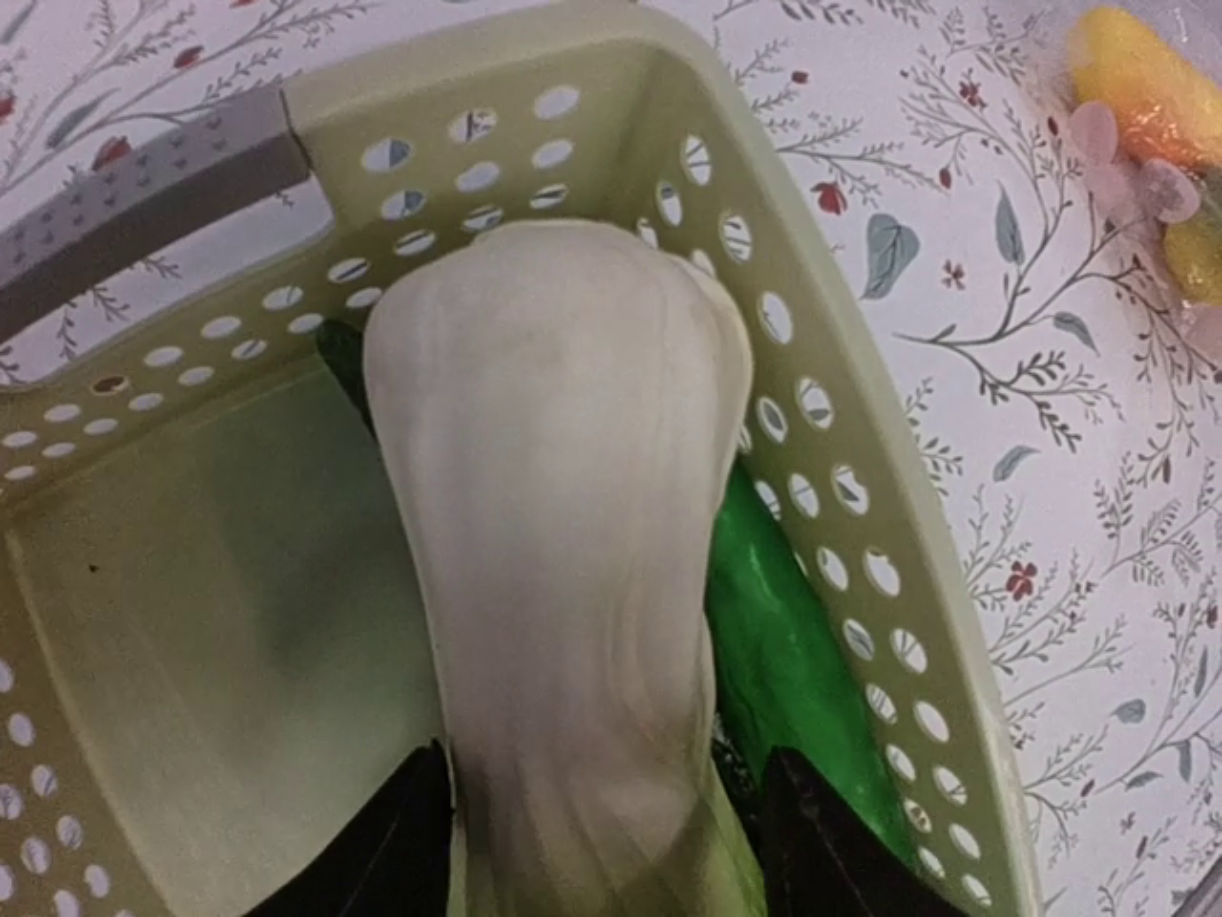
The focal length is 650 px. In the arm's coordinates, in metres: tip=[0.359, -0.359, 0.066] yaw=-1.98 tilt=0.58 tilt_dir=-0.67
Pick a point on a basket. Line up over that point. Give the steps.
Basket: at (218, 669)
Spot straight below the gripper: (607, 779)
Offset right in the image ≈ -0.090 m
Offset up in the image ≈ 0.002 m
Image right, in the arm's axes = (cos(yaw), sin(yaw)) = (cos(-1.98), sin(-1.98)) = (-0.398, -0.917)
Image up, in the arm's axes = (-sin(yaw), cos(yaw)) = (0.917, -0.398)
Move = offset right × image right + offset up × image up = -0.090 × (-0.398, -0.917) + 0.002 × (0.917, -0.398) = (0.038, 0.082) m
Target = tip + move = (0.359, -0.359) + (0.038, 0.082) = (0.397, -0.277) m
Distance to move = √(0.038² + 0.082²) = 0.090 m
Lined up before moving (within 0.02 m)? 0.090 ≥ 0.02, so no
